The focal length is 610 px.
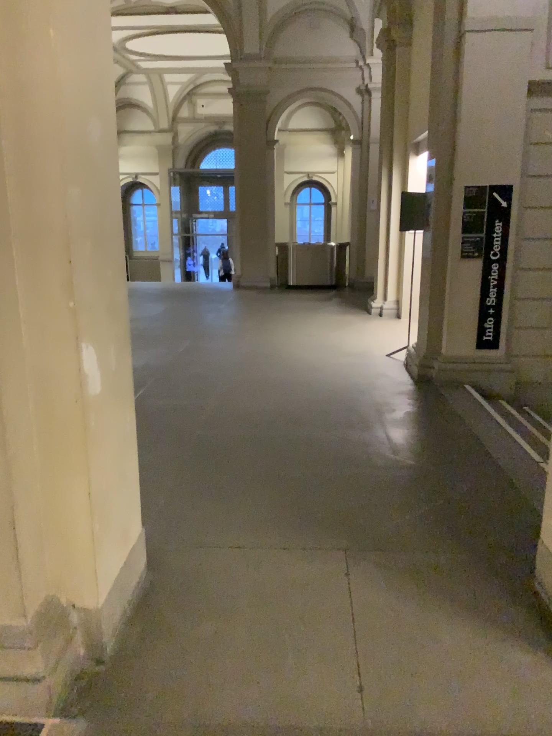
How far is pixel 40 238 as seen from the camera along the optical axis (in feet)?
6.14

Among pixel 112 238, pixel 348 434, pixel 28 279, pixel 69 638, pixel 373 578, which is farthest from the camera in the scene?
pixel 348 434

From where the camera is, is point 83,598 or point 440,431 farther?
point 440,431

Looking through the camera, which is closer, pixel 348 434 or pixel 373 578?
pixel 373 578

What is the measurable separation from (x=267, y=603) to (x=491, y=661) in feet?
2.89

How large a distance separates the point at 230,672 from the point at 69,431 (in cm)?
101

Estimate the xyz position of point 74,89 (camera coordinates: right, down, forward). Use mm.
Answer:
(-630, -853, 1934)

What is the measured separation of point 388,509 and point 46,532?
190cm

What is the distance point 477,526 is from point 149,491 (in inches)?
71.7

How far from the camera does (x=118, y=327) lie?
2.36 metres

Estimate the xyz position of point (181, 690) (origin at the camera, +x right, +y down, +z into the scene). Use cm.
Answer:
(-32, 112, 207)

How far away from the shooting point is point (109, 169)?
2293 mm

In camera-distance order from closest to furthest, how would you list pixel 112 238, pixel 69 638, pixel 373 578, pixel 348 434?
pixel 69 638 < pixel 112 238 < pixel 373 578 < pixel 348 434

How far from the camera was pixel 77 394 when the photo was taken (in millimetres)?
2012

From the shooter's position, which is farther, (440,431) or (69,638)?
(440,431)

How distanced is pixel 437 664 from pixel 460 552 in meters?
0.81

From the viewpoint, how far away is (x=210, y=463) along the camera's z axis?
3996 mm

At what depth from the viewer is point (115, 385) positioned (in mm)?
2344

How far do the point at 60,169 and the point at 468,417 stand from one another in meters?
3.91

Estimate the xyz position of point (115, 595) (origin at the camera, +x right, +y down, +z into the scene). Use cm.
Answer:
(-59, 86, 225)

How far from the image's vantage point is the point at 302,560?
9.41 ft

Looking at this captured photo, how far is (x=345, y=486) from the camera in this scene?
365cm

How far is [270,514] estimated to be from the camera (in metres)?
3.31
